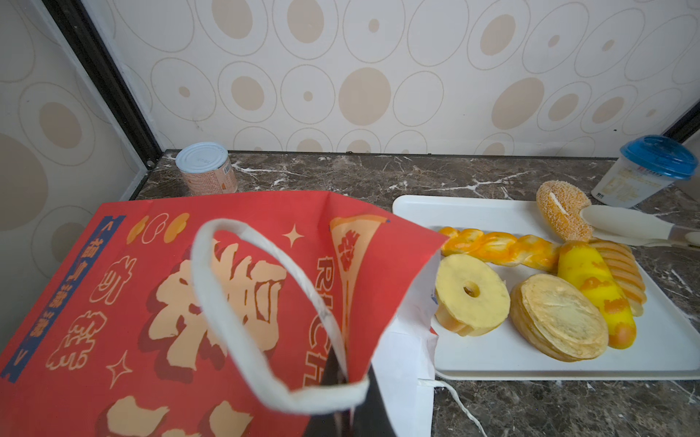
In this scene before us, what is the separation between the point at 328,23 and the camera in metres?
0.401

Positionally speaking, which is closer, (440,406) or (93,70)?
(440,406)

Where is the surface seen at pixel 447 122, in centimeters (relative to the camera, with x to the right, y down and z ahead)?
(22.3, -19.8, 54.3)

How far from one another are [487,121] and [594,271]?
356mm

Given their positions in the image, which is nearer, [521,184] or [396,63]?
[396,63]

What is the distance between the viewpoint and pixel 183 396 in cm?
11.5

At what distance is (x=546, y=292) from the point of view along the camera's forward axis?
0.295m

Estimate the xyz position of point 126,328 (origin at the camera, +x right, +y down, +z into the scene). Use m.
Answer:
(-0.127, 0.060, 0.141)

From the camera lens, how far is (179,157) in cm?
38.3

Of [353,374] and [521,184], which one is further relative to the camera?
[521,184]

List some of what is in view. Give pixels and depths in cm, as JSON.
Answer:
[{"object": "braid", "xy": [500, 248], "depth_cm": 36.1}]

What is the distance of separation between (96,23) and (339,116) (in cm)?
39.7

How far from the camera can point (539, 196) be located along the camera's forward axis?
413mm

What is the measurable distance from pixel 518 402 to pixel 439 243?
295 mm

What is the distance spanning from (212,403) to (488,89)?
0.618 m

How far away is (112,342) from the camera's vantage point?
0.138 meters

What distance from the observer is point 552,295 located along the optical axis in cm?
29.2

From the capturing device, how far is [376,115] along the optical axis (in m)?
0.516
